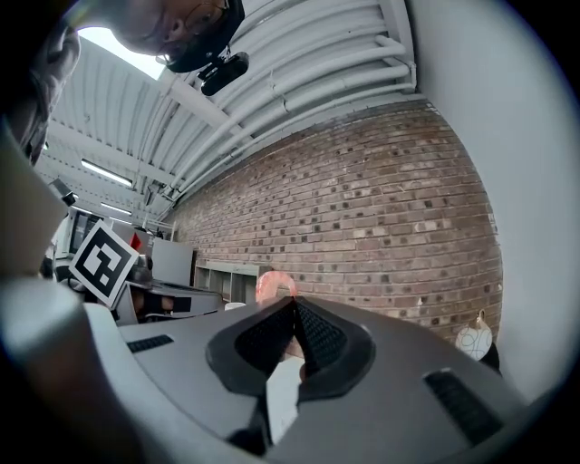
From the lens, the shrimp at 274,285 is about 119 millimeters away.
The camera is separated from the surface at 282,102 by 861 millimeters.
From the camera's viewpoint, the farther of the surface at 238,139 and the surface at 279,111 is the surface at 238,139.
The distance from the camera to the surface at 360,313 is 75 millimeters.
